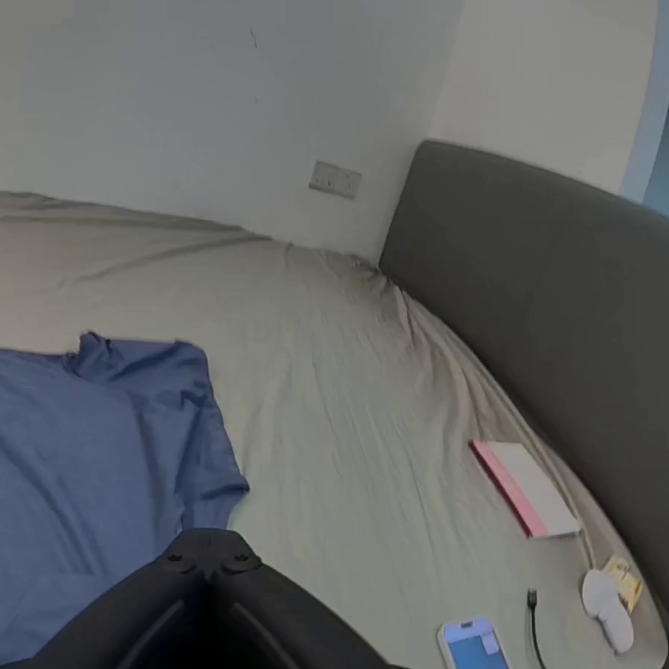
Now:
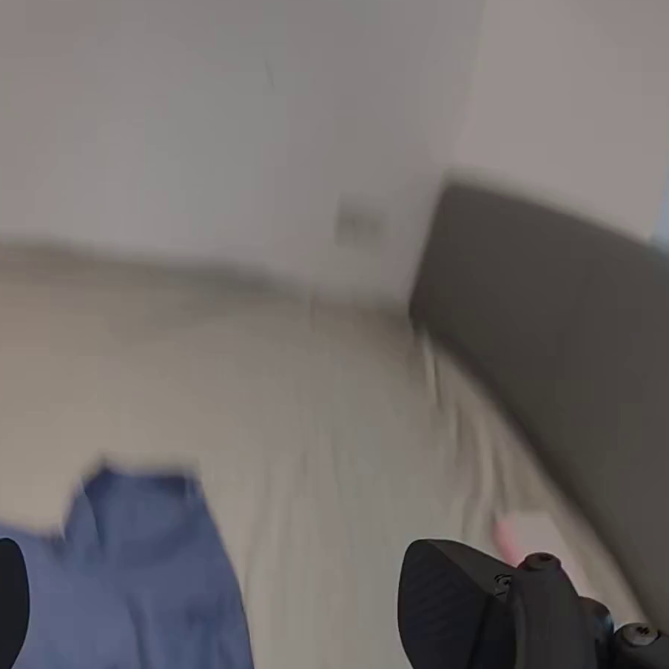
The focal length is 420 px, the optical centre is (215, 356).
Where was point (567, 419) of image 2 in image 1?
[538, 359]
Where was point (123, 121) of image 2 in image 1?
[103, 72]
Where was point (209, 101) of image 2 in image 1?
[189, 54]
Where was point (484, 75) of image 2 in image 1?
[460, 43]
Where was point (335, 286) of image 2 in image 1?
[308, 238]
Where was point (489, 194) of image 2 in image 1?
[461, 152]
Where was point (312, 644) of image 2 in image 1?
[314, 551]
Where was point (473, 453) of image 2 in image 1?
[448, 388]
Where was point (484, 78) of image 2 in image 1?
[460, 45]
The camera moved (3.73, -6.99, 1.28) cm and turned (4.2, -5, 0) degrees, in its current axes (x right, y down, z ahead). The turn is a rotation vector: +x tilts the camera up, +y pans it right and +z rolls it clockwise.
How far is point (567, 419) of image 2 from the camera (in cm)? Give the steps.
Same point in image 1: (538, 359)
Lens distortion: too large to triangulate
Depth by eye: about 64.2 cm
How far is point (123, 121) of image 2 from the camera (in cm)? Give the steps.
Same point in image 1: (103, 72)
Lens distortion: too large to triangulate
Depth by eye: about 116.8 cm
